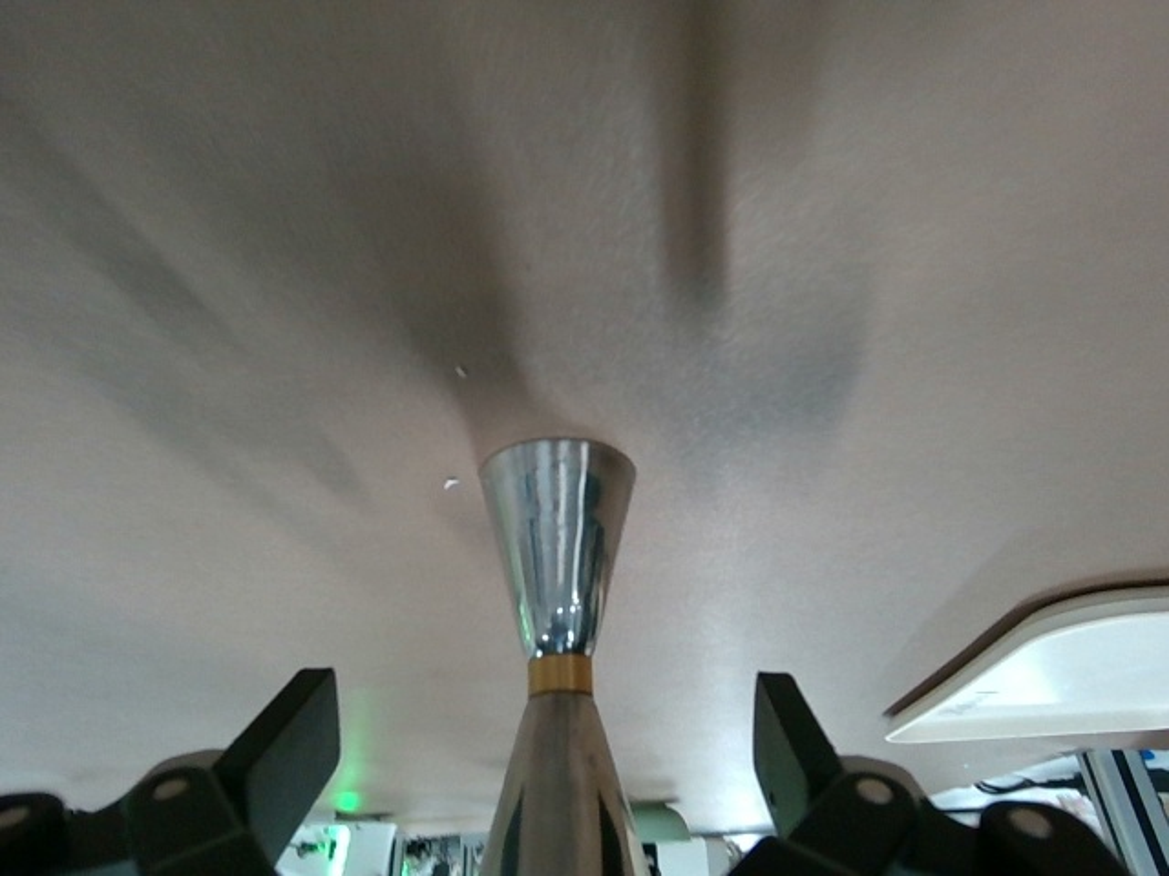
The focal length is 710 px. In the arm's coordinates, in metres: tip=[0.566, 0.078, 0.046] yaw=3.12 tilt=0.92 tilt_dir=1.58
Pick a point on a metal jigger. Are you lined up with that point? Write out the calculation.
Metal jigger: pixel (558, 491)
Going straight down, the gripper lands at: (542, 497)
Error right in the picture: about 0.005 m
Error up in the picture: about 0.022 m
Picture right, in the arm's axes = (cos(yaw), sin(yaw)) = (cos(3.12), sin(3.12)) = (-1.000, 0.022)
Picture up, in the arm's axes = (-sin(yaw), cos(yaw)) = (-0.022, -1.000)
Move = error right * picture right + error up * picture up = 0.005 * (-1.000, 0.022) + 0.022 * (-0.022, -1.000) = (-0.005, -0.022) m
New position = tip + move = (0.566, 0.078) + (-0.005, -0.022) = (0.561, 0.056) m
Length of the move = sqrt((-0.005)^2 + (-0.022)^2) = 0.023 m
Lined up (within 0.02 m)? 0.023 >= 0.02, so no
